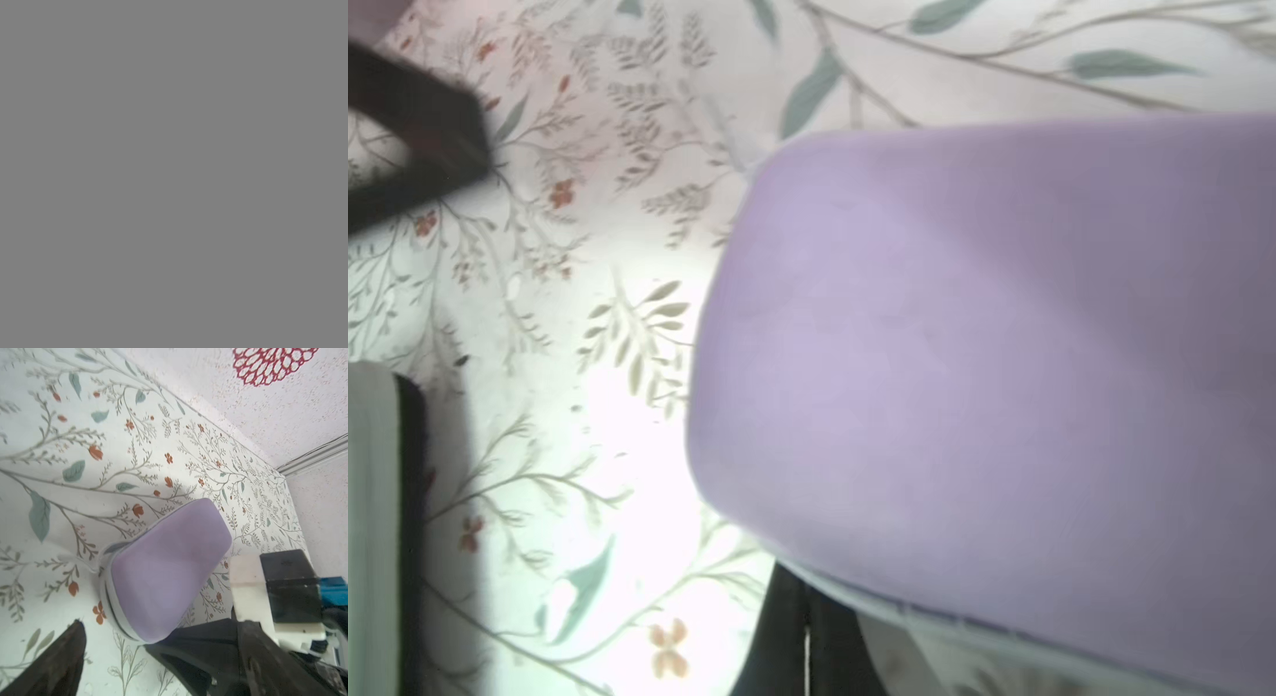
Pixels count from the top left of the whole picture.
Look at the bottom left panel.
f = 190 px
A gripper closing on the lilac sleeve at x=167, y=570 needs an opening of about 7.1 centimetres.
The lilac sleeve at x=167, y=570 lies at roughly 16.2 centimetres from the camera.
